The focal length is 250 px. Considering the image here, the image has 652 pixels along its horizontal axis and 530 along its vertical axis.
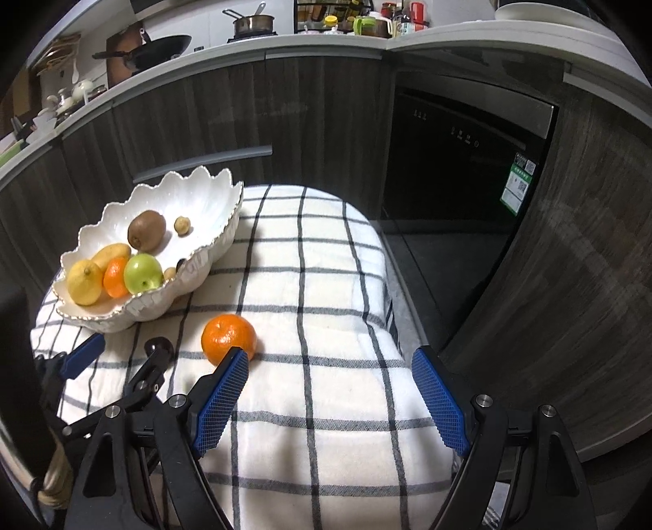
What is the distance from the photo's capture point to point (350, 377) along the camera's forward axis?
0.617 ft

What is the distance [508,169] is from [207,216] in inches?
17.49

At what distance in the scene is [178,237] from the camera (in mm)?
303

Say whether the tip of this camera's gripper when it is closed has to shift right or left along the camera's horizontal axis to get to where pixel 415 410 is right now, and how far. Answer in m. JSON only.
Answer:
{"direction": "right", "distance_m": 0.064}

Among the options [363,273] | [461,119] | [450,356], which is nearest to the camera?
[363,273]

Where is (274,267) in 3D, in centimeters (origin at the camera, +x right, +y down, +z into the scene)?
(-6.1, -1.6, 27.4)

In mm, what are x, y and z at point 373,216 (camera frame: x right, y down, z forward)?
(177, -266, 1000)

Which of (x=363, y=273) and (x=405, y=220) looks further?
(x=405, y=220)

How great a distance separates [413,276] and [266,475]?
68.1cm

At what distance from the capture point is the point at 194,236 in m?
0.303

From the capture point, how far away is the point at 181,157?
70.3 centimetres

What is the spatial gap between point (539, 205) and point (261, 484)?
0.414 m

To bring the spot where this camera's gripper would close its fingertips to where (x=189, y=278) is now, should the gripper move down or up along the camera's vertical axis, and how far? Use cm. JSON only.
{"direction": "up", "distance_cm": 3.9}

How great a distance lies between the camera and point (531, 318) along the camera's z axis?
269 millimetres

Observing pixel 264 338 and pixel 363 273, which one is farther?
pixel 363 273

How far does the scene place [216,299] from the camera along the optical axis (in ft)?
0.797

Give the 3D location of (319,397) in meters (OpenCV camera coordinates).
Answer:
(-0.008, 0.088, 0.177)

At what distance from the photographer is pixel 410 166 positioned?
622 mm

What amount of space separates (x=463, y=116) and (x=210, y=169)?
2.615ft

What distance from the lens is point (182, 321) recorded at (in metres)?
0.222

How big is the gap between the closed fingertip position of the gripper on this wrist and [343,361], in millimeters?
75

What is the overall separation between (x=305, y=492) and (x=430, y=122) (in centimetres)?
66.1

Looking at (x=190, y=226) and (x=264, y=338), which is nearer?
(x=264, y=338)

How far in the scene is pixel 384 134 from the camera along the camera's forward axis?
2.441 ft

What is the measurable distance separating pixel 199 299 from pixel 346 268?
16.3 centimetres

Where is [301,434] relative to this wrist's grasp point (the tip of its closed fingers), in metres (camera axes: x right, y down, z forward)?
(-0.022, 0.073, 0.027)

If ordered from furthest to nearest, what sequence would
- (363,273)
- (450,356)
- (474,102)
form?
1. (450,356)
2. (474,102)
3. (363,273)
